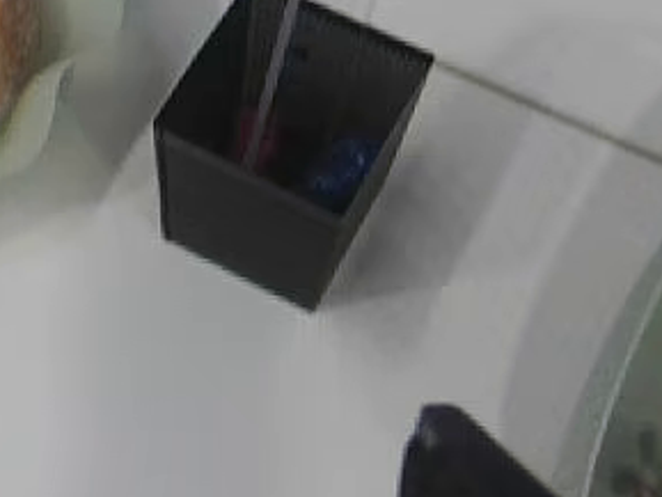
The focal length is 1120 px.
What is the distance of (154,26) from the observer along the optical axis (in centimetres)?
50.5

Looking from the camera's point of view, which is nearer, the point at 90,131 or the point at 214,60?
the point at 214,60

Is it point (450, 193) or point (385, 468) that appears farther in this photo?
point (450, 193)

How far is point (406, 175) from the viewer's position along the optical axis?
19.20 inches

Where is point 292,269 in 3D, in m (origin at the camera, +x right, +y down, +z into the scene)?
(-0.015, 0.008, 0.424)

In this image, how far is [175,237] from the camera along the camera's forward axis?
45.8cm

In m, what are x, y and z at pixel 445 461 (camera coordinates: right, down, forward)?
(0.010, 0.019, 0.106)

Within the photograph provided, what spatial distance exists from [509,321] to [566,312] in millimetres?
24

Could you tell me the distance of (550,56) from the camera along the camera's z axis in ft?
1.699

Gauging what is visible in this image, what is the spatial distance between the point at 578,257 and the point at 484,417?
81 mm

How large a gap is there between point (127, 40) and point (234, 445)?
0.191m

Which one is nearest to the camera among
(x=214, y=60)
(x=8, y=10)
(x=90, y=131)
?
(x=214, y=60)

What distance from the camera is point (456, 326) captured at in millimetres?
465

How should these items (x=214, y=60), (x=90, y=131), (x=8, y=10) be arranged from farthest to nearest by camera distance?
1. (x=90, y=131)
2. (x=8, y=10)
3. (x=214, y=60)

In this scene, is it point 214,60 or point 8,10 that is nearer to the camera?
point 214,60

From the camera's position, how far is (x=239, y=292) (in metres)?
0.460

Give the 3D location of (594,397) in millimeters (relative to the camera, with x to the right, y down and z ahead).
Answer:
(85, 48, 386)

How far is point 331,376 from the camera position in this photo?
0.451 metres

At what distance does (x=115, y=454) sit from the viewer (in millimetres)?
431

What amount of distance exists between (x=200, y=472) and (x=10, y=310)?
0.333 feet

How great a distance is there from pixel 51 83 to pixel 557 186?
0.217 meters

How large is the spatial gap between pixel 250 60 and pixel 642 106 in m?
0.183

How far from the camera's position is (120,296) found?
454 millimetres
